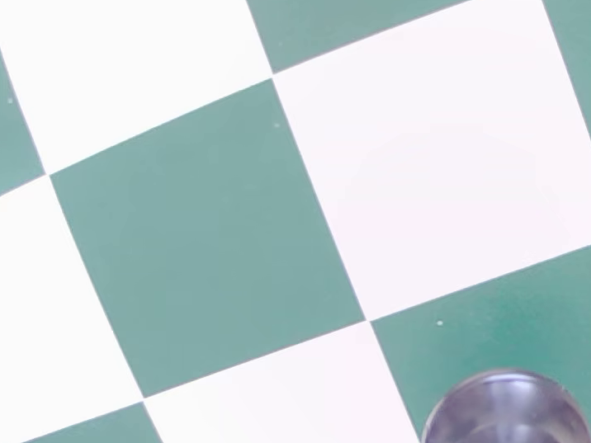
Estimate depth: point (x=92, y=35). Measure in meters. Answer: approx. 0.14 m
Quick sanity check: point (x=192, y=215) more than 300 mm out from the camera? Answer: no
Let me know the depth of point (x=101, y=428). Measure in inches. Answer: approx. 6 in
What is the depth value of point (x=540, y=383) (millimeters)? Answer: approx. 120 mm
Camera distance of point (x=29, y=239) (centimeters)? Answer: approx. 15 cm
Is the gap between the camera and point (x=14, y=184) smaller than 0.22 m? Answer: yes
